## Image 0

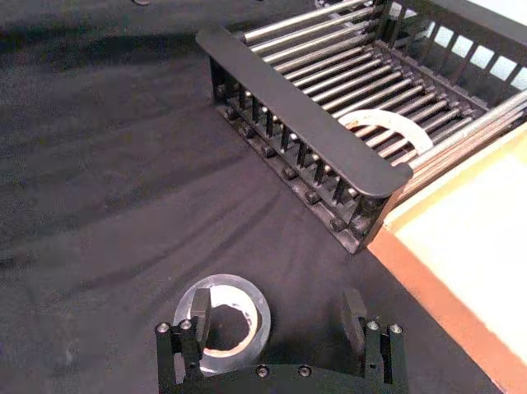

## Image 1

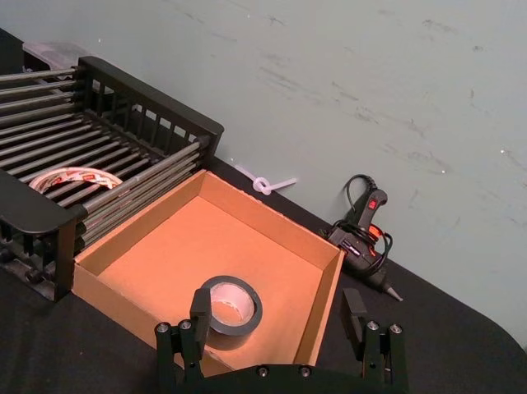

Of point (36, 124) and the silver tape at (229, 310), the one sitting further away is point (36, 124).
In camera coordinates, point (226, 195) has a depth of 16.1 in.
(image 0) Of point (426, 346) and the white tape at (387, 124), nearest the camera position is point (426, 346).
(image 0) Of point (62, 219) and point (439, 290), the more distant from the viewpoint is point (62, 219).
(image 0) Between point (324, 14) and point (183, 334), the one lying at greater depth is point (324, 14).
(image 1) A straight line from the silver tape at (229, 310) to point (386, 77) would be 12.5 in long.
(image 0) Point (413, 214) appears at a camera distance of 10.2 in.
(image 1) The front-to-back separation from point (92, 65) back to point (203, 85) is 2.8 in.
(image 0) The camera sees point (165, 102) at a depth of 14.1 in.
